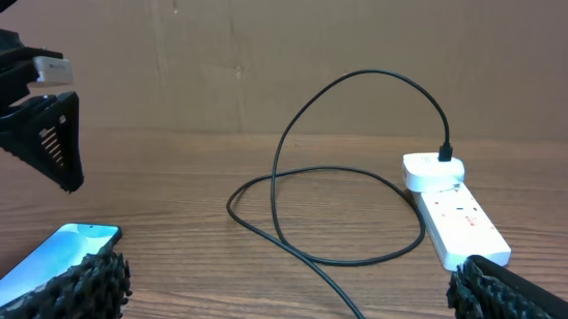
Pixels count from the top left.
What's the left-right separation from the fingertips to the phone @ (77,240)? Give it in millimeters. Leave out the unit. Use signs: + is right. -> -243
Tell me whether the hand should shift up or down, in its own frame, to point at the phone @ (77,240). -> down
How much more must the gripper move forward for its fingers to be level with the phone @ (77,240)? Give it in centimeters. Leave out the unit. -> 21.5
